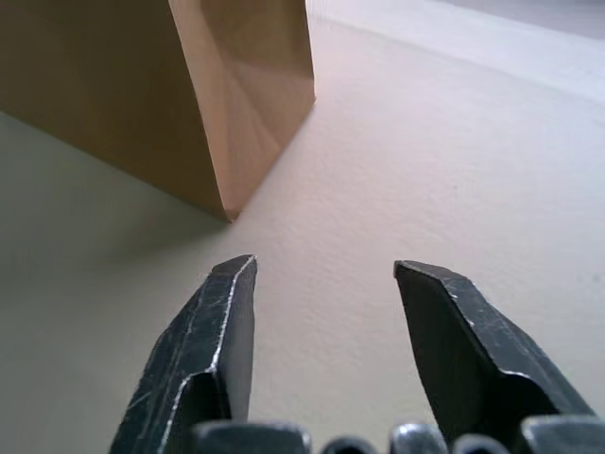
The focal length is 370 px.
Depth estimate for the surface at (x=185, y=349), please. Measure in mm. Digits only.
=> 61
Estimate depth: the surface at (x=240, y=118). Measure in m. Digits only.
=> 0.170
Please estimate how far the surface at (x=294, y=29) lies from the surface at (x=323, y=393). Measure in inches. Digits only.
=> 6.4
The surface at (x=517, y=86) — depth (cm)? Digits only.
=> 23.0
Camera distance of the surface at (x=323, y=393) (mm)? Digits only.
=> 142
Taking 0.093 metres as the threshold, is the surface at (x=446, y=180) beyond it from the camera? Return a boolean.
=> True
